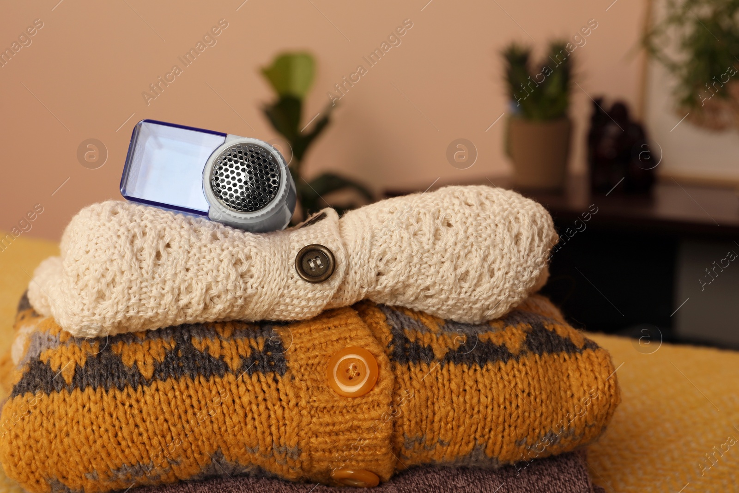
For the metal mesh shaver head @ (249, 185) and the potted plant @ (294, 132), whose distance to the camera is larger?
=> The potted plant
Could you tell me the width of the metal mesh shaver head @ (249, 185)?
=> Around 0.06 m
What would you say the width of the terracotta plant pot @ (539, 152) is?
=> Around 0.09 m
Compute the depth of the green leaf @ (337, 185) in camera coordinates.
=> Around 1.34 m
